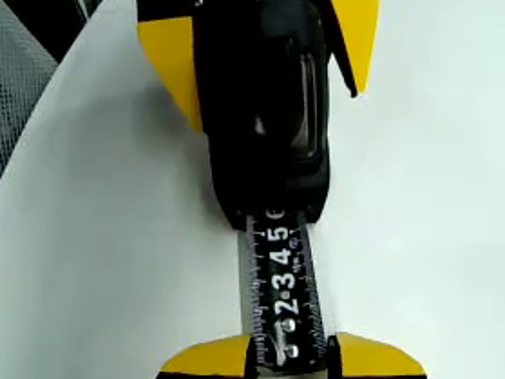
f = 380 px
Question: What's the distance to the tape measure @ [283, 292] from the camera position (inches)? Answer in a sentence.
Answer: The camera sees the tape measure @ [283, 292] at a depth of 5.0 inches.

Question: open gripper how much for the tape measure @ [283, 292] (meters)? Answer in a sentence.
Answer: From the image, the width of the tape measure @ [283, 292] is estimated at 0.023 meters.

